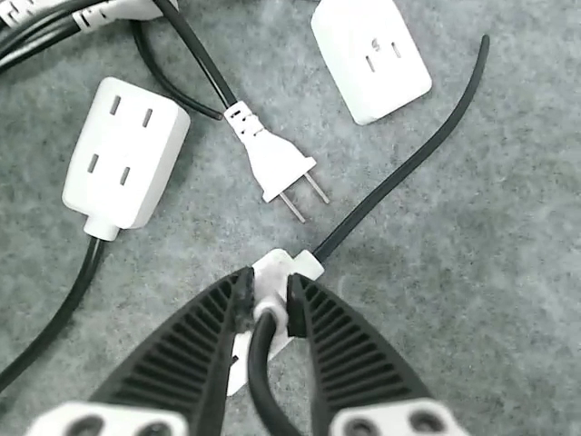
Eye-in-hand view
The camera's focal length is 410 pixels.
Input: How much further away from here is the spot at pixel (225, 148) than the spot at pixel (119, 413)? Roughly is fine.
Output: 10 cm
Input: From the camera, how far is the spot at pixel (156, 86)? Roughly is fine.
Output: 17 cm
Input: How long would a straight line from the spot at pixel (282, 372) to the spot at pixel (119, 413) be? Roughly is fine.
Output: 10 cm
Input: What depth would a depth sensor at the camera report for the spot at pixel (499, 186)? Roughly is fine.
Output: 18 cm
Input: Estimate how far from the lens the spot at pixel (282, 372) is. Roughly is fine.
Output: 16 cm
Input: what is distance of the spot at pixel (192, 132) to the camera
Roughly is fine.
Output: 17 cm
